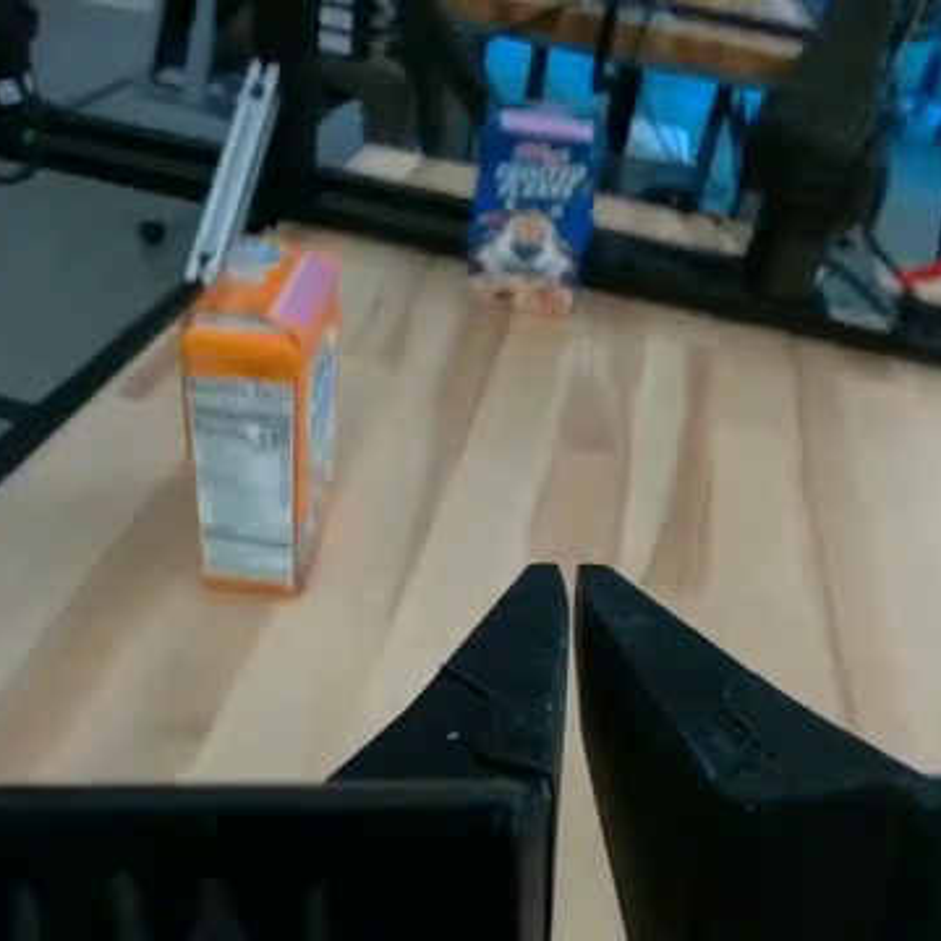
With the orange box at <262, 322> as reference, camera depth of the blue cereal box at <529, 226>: farther.
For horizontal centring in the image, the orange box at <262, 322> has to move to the right.
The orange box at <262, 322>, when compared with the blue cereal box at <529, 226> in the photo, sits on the left.
